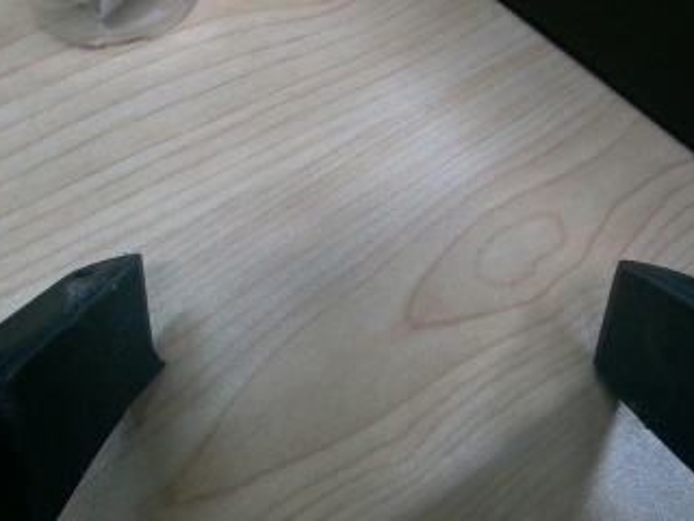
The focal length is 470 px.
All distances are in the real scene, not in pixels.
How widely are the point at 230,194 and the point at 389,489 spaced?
0.240 ft

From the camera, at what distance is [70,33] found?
131 millimetres

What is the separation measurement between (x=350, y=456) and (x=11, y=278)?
8.3 cm

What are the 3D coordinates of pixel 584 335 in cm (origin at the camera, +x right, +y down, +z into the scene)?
(5.0, 1.6, 10.1)

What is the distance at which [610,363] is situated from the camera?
91 mm

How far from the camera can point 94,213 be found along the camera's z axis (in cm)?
10.9

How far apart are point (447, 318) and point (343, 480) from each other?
0.039 meters

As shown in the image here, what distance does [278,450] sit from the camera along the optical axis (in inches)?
3.50

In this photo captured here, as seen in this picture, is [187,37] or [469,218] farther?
[187,37]

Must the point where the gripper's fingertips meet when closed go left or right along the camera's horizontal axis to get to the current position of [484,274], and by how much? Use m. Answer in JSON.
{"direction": "right", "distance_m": 0.025}

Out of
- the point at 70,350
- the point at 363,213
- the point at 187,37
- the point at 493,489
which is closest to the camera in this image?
the point at 70,350

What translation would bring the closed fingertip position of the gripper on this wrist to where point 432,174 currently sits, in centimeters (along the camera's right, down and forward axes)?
(1.6, -2.9, 0.3)

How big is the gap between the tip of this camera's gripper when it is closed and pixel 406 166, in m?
0.033

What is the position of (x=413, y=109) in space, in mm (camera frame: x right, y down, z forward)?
(17, -40, 125)

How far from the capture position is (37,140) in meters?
0.118

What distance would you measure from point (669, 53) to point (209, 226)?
116 mm

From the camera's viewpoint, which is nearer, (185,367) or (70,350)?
(70,350)

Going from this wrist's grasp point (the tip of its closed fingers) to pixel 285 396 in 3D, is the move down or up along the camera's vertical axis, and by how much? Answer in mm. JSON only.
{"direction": "down", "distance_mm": 19}

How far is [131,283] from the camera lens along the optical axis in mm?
76

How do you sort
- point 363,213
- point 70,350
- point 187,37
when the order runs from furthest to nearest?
1. point 187,37
2. point 363,213
3. point 70,350

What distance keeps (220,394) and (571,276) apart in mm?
80

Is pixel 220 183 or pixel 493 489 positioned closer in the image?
pixel 493 489

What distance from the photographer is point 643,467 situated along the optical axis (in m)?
0.090

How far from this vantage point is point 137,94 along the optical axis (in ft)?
0.411

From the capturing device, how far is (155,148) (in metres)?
0.118

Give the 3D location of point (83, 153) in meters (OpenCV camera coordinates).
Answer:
(-0.067, -0.027, 0.116)

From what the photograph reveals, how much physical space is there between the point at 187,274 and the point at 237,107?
0.160ft
